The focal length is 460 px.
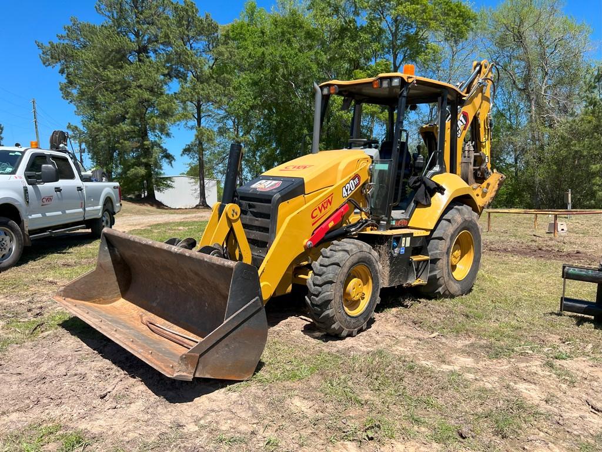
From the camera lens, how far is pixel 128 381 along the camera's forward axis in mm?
3912

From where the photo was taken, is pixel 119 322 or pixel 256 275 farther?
pixel 119 322

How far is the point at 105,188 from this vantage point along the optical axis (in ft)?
38.1

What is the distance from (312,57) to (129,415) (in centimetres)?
2501

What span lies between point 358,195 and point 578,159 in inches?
980

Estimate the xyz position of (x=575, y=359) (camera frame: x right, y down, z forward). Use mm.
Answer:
(2646, 1288, 4457)

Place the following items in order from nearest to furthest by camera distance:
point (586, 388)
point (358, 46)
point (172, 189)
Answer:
point (586, 388), point (358, 46), point (172, 189)

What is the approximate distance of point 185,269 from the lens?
4512 mm

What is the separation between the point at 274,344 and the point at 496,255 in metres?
6.77

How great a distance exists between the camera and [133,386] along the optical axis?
383cm

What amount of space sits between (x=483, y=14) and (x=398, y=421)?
105 ft

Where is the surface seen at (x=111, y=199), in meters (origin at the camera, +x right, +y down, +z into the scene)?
(-4.95, -0.70, 12.08)

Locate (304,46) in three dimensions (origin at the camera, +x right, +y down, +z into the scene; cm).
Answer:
(22, -1032, 2669)

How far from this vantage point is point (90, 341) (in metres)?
4.77

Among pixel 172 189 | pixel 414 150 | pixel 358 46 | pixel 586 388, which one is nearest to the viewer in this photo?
pixel 586 388

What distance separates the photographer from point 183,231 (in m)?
13.6

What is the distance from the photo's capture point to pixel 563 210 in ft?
40.1

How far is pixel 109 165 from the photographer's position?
29594mm

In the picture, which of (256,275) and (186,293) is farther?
(186,293)

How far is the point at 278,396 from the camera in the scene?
365 centimetres

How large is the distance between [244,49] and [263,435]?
29443 mm

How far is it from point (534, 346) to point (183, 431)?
11.7ft
